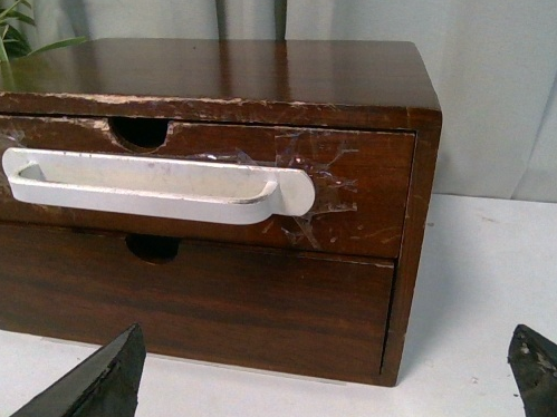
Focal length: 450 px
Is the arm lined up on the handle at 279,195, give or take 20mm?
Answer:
no
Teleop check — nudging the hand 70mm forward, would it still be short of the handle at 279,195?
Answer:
yes
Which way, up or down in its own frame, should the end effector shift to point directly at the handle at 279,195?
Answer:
down
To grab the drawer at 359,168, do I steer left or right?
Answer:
right
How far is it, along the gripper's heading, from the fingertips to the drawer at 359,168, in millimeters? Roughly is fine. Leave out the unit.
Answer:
157
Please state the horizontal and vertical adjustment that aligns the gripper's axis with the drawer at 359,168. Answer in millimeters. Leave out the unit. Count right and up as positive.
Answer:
(35, -23)
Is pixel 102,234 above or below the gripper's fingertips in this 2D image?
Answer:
above
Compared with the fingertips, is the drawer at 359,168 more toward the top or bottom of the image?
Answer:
top
